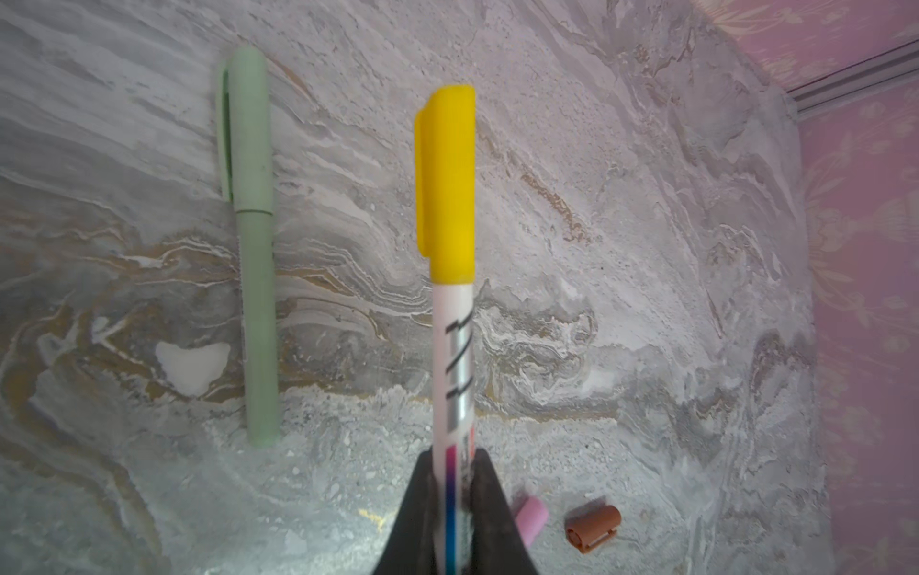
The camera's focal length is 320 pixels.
How far does the arm still need to advance before the fingertips are even with the brown cap at (591, 528)? Measure in meters. Return JSON.
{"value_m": 0.053}

Check: the pink cap at (534, 513) lies to the left of the end effector? Return JSON.
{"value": false}

Work out how much the end effector should move sideways and vertically to point at the brown cap at (591, 528). Measure in meters. Return JSON. Use signs: + is right and up.
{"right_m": 0.086, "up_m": -0.131}

The distance from the gripper fingertips to the yellow cap at (445, 120) is what? Measure in meters. Return JSON.
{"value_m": 0.087}

What's the distance to the pink cap at (534, 513) from the camera position? Measure in meters. Return JSON.
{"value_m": 0.176}

Where does the pink cap at (534, 513) lie vertically with respect to the gripper's line of approach, according to the wrist camera? Measure in meters. Return JSON. Count up as positive.
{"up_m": -0.097}

